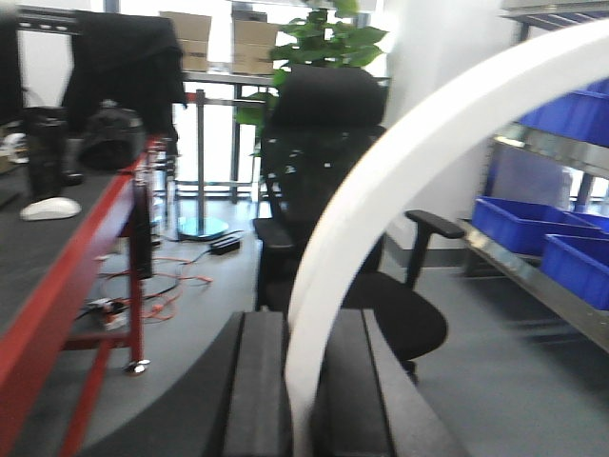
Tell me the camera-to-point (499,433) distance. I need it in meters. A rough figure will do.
About 1.5 meters.
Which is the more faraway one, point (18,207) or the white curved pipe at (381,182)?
Point (18,207).
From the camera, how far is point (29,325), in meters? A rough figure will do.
Maybe 0.6 meters.
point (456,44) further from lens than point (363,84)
yes
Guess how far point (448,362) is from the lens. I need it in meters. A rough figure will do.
The depth is 1.8 meters.
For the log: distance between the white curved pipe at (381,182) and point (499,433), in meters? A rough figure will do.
Estimated: 1.7 meters.
